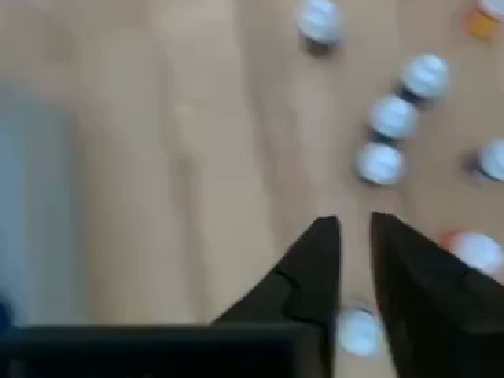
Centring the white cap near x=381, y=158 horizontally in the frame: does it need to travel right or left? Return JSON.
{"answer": "left"}
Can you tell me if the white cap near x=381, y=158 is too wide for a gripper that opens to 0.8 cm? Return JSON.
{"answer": true}
